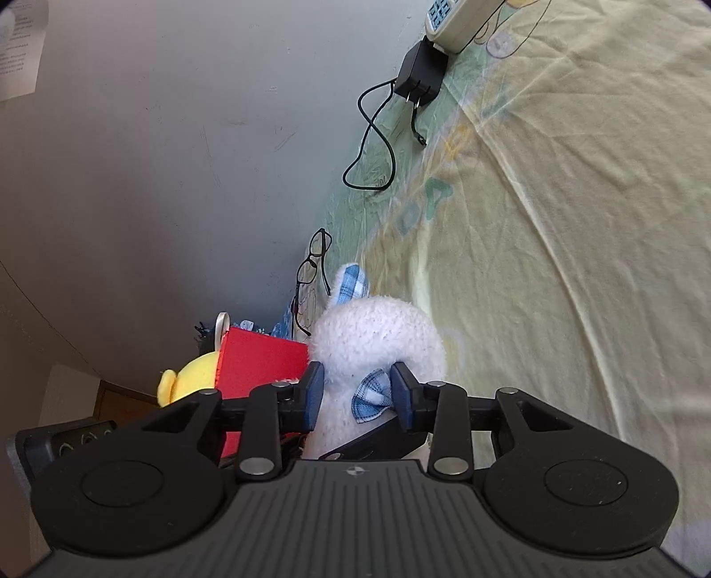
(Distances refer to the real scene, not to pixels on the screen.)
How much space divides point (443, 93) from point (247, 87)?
0.36 meters

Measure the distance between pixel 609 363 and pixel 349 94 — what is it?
533 millimetres

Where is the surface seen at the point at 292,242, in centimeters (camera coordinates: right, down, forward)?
(-15.8, -11.4, 78.9)

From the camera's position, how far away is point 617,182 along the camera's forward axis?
0.10 meters

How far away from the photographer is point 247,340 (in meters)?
0.28

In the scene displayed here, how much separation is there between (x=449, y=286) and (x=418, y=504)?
17.8 cm

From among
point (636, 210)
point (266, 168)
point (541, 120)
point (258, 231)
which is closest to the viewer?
point (636, 210)

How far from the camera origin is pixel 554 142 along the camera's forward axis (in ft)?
0.47

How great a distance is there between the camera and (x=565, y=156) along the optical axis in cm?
13.5

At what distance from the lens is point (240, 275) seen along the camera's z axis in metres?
0.91

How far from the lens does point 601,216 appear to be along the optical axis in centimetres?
11.2

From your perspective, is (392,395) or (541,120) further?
(541,120)

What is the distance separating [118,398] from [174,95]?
9.091 ft

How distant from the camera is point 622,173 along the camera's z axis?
102 mm

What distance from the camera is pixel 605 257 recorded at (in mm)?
108

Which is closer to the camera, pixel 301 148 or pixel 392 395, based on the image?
pixel 392 395

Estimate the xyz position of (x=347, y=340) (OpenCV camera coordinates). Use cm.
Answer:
(-0.4, 2.1, 13.4)

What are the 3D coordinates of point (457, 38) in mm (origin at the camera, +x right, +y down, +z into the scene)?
(97, -245, 243)

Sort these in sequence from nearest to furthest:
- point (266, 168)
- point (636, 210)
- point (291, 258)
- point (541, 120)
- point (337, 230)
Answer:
point (636, 210), point (541, 120), point (337, 230), point (266, 168), point (291, 258)

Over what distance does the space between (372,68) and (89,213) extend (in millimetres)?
803

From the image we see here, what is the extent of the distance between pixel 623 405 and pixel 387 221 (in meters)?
0.29

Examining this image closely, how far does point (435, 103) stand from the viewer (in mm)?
295

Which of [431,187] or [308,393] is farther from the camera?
[431,187]
